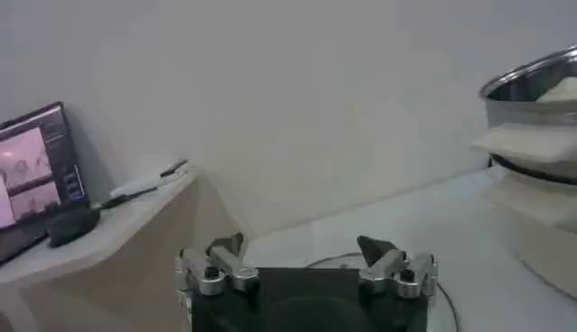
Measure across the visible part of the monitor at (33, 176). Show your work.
Physical size ≈ 22.2 cm
Endpoints: (18, 118), (43, 212)
Size in the image = √((43 − 18)² + (212 − 118)²) = 97 px
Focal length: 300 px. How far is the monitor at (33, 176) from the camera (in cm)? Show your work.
Distance = focal length × physical size ÷ size in the image = 300 × 22.2 ÷ 97 = 68.7 cm
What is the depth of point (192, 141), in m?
0.68
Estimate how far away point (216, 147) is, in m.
0.67
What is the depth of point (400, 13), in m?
0.56
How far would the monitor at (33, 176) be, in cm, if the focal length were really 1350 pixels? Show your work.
Distance = focal length × physical size ÷ size in the image = 1350 × 22.2 ÷ 97 = 309.0 cm
